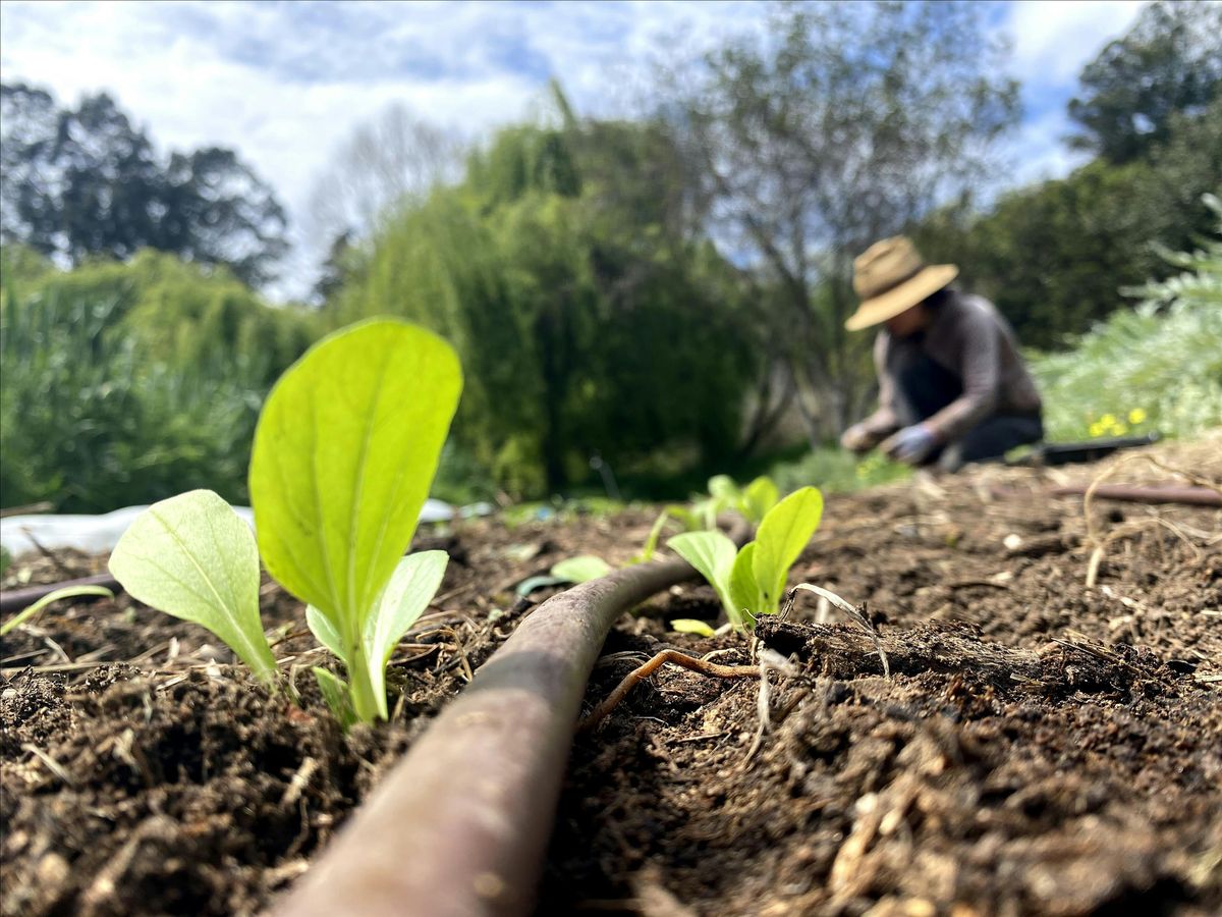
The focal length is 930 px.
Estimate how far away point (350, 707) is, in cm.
85.5
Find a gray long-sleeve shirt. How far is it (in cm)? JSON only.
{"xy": [963, 356], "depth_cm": 261.1}
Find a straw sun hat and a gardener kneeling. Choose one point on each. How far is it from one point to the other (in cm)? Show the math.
Straw sun hat: at (893, 281), depth ≈ 281.2 cm
Gardener kneeling: at (939, 366), depth ≈ 282.5 cm
Offset across the image ≈ 28.9 cm
Depth offset = 282.5 - 281.2 = 1.3 cm
Straight-line distance = √(offset across the image² + depth offset²) = √(28.9² + 1.3²) = 28.9 cm
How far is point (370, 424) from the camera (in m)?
0.784
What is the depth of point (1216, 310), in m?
2.967
